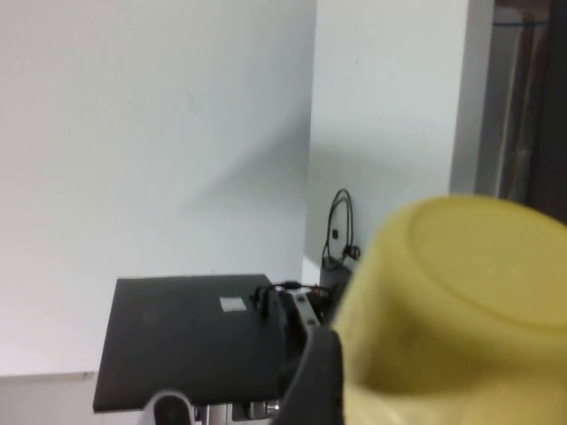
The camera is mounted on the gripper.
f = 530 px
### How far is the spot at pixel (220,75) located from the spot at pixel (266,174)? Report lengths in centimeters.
26.5 cm

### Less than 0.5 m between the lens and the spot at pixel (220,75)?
no

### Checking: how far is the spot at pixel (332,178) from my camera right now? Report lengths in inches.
43.1 in

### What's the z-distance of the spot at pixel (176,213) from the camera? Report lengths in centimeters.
133.3 cm

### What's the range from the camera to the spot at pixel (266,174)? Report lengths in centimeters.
134.7 cm

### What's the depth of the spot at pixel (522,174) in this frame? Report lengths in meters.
0.599 m

